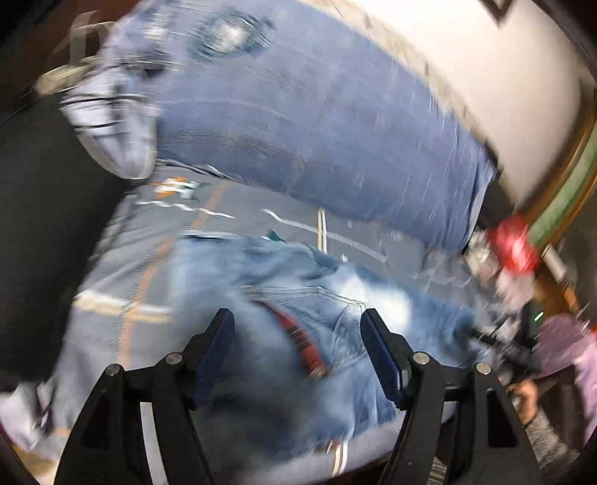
Range to the surface at [388, 343]?

8.5 cm

I'd like the distance from the camera to the surface at [201, 199].

35.8 cm

What is the Euclidean distance between the surface at [201, 199] and the surface at [388, 343]?

36.1 cm

distance from camera to the surface at [296, 97]?

39.2 cm

What is the direct line distance between the surface at [222, 114] and the surface at [175, 79]?

13.0 cm

Estimate depth: the surface at [172, 119].

34.1 cm

Depth estimate for the surface at [175, 79], please.

30.0 cm

